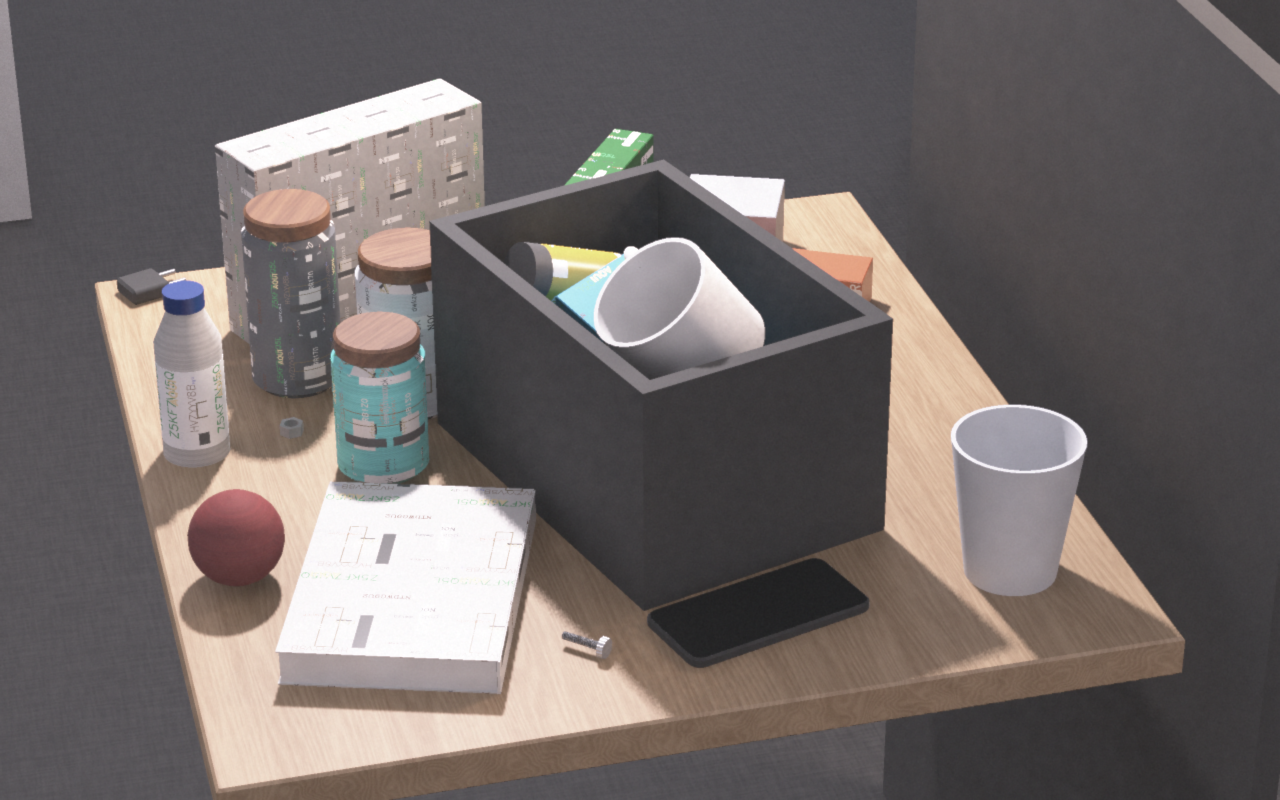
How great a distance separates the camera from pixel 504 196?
164.65 inches

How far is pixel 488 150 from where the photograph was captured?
431.1cm

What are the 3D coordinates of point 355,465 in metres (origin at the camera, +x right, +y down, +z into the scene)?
(-0.206, 0.047, 2.224)

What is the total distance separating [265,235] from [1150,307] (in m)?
0.65

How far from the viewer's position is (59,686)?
10.415ft

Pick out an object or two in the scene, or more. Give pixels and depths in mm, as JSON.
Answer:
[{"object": "jar", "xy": [379, 398], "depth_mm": 2191}, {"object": "mug", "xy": [662, 298], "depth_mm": 2140}]

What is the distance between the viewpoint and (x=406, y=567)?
2.09 metres

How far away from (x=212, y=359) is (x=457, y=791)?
0.90 metres

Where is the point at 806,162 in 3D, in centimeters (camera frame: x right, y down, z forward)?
(23.2, -33.1, 427.3)

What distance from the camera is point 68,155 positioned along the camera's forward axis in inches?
169.40

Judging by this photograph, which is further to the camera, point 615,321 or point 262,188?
point 262,188

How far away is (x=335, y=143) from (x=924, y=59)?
540mm

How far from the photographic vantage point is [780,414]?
2078 mm

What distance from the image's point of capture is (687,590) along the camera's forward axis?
2103mm

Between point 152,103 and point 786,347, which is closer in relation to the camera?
point 786,347

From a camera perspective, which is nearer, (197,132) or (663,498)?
(663,498)

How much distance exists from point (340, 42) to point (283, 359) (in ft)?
7.84

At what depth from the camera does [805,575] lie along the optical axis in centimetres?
211.2
